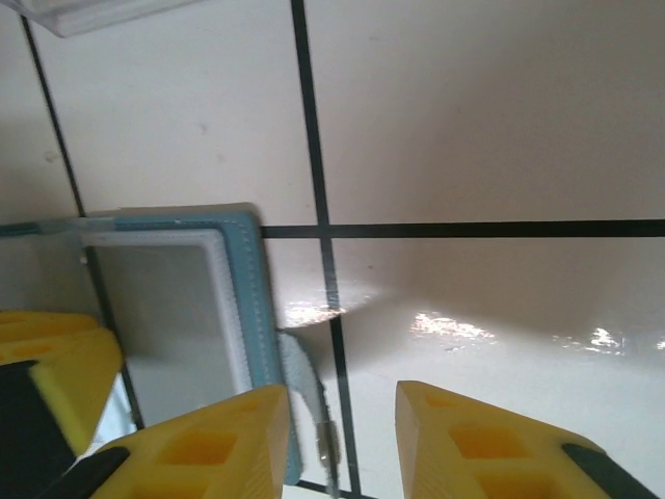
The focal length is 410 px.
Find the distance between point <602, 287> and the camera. 96 millimeters
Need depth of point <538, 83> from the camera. 88 millimeters
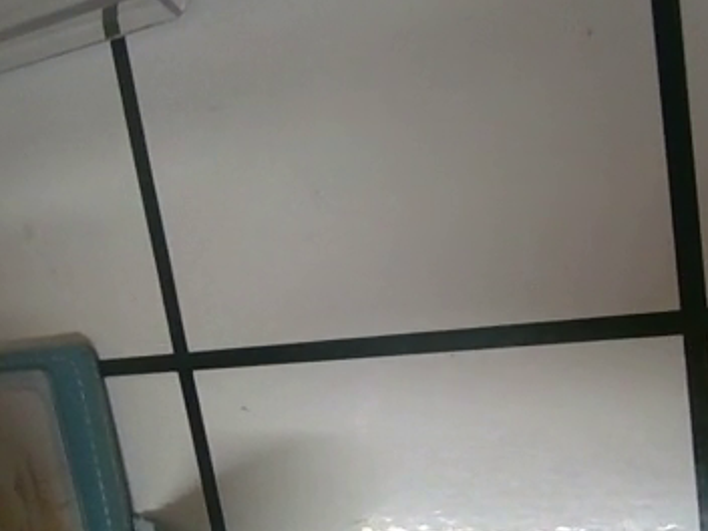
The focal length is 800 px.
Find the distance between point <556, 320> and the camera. 131 millimeters
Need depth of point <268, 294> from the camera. 154 millimeters
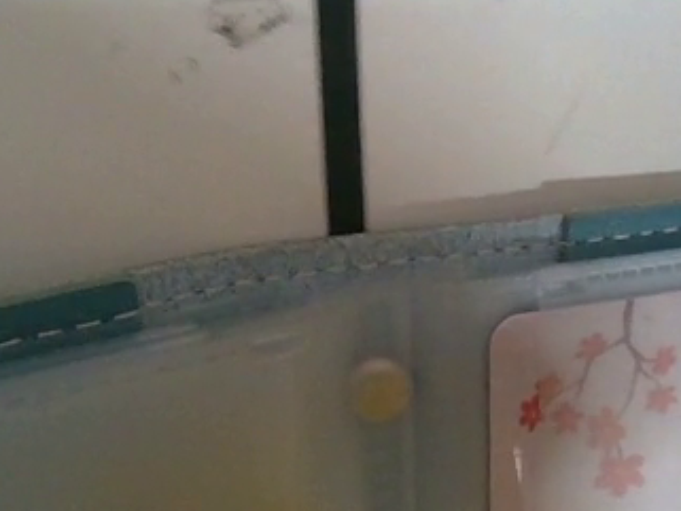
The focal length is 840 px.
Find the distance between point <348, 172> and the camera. 82 millimeters
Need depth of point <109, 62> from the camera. 75 millimeters
